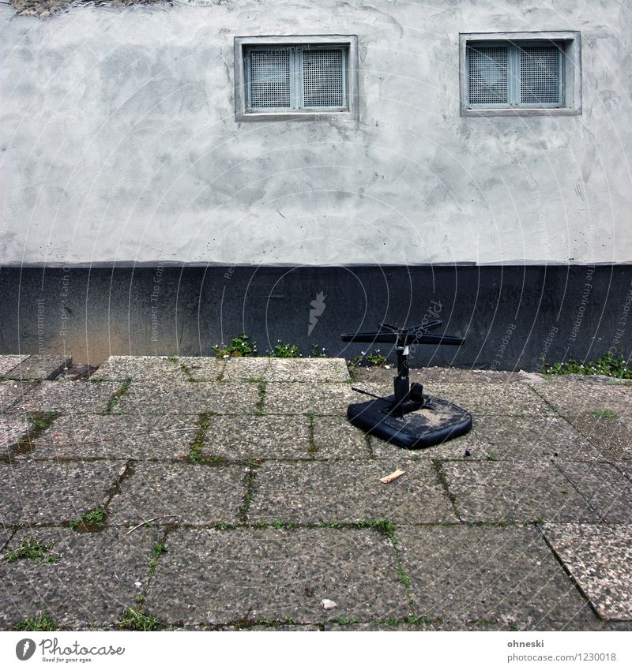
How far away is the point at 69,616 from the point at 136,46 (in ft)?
15.9

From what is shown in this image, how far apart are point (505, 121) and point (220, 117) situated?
2514 mm

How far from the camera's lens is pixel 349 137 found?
18.5ft

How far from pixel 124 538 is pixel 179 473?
0.69 metres

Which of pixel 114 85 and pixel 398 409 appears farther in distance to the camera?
pixel 114 85

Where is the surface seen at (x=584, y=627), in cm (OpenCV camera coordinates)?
(96, 104, 228)

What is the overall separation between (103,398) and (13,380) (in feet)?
3.11

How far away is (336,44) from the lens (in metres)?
5.58

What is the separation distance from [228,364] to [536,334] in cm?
287

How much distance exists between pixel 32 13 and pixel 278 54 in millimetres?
2141

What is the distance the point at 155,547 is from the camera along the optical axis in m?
2.75

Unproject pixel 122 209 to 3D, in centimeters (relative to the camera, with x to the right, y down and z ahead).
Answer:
(-173, -112, 573)

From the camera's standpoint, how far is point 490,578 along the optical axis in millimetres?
2539

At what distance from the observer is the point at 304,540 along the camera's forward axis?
2816mm

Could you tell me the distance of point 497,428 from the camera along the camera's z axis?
4.18 m

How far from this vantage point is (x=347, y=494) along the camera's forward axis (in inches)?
128

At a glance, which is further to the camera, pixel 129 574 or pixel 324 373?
pixel 324 373

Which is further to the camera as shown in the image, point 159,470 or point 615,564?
point 159,470

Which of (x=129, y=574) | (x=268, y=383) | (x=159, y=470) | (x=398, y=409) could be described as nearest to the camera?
(x=129, y=574)

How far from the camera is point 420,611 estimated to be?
2.35 meters

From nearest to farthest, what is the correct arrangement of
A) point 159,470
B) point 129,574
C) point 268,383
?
point 129,574, point 159,470, point 268,383

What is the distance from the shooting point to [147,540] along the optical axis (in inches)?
110

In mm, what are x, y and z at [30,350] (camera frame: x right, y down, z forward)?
(-2670, 148, 5980)
